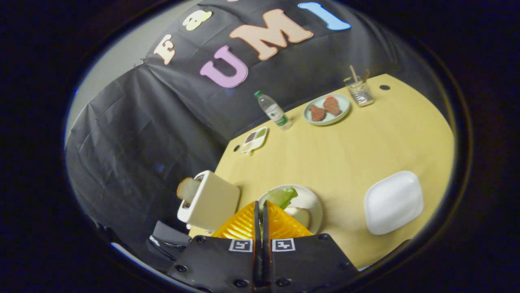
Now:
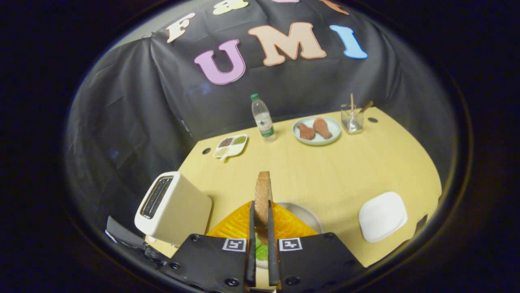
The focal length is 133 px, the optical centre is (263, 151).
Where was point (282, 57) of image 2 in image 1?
[274, 49]
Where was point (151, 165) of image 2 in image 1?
[194, 169]
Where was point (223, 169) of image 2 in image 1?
[249, 162]
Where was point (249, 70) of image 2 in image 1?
[251, 68]
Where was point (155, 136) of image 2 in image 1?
[191, 145]
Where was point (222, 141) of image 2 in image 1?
[248, 137]
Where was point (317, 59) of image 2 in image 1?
[306, 40]
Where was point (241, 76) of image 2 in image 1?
[247, 75]
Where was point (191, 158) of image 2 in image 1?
[225, 157]
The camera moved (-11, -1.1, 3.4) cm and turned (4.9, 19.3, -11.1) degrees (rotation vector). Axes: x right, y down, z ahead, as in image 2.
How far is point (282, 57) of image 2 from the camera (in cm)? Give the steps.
In image 1: (274, 49)
Lens distortion: too large to triangulate
Depth by eye ≈ 55.6 cm
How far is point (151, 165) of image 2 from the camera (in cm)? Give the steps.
In image 1: (194, 169)
Lens distortion: too large to triangulate
Depth by eye ≈ 67.5 cm
